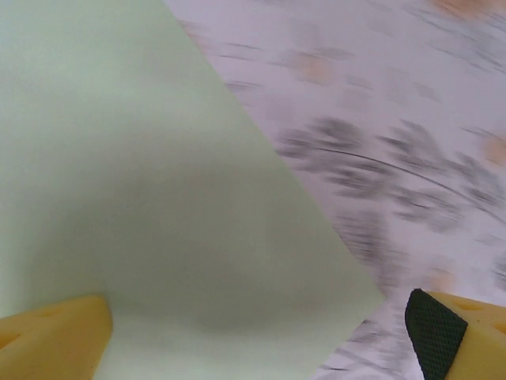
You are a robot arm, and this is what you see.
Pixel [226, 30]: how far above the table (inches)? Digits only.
0.0

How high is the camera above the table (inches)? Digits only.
3.9

